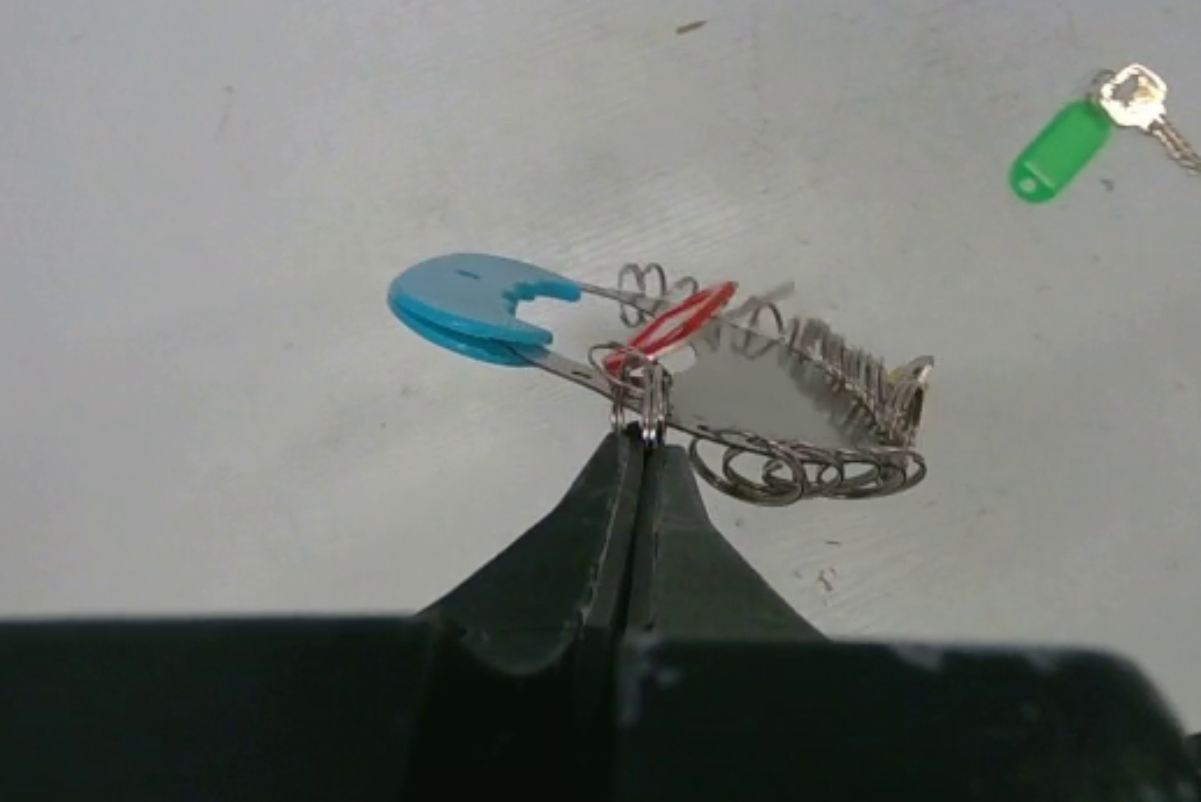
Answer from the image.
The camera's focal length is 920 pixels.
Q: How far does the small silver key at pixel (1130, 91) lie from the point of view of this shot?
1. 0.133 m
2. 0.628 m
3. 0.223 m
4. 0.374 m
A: 4.
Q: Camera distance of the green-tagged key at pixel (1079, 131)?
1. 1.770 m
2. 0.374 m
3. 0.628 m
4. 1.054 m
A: 2.
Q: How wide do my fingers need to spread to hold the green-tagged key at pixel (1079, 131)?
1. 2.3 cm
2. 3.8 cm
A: 1.
